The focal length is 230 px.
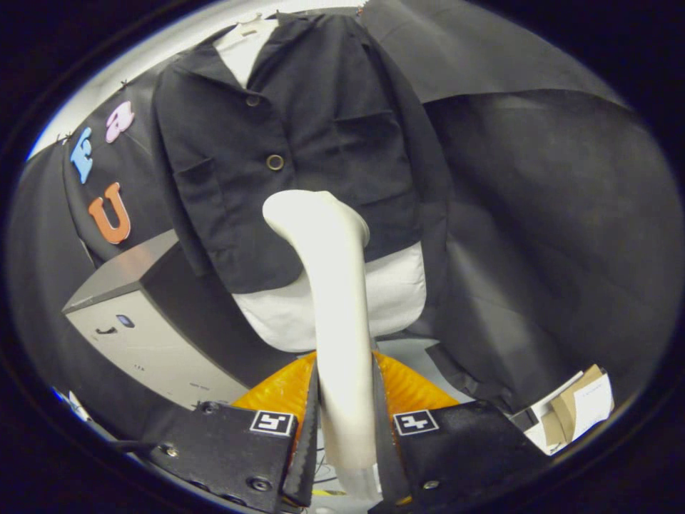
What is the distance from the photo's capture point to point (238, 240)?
31.4 centimetres

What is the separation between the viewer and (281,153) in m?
0.272

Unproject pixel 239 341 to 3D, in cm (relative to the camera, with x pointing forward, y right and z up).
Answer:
(46.2, -24.2, -22.4)

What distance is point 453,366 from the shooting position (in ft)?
2.986

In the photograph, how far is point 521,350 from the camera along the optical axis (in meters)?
0.551

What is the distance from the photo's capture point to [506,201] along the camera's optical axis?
0.438 meters

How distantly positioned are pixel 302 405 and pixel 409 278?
1.032 ft

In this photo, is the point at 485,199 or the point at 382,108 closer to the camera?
the point at 382,108

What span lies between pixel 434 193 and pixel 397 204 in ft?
0.280

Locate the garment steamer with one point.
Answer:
(333, 300)

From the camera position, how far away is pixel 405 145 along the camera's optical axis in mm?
301

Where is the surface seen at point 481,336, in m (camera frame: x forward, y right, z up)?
(0.754, 0.560, -0.370)

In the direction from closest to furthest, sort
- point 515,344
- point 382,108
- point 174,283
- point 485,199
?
point 382,108 < point 174,283 < point 485,199 < point 515,344

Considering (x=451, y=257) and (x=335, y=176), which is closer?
(x=335, y=176)

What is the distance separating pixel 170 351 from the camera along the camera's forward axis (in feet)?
1.019

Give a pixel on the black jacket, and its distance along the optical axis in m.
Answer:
[308,143], 0.272 m

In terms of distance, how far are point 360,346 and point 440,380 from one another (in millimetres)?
1060

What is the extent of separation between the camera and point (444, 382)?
2.760 feet

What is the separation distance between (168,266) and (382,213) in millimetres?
364
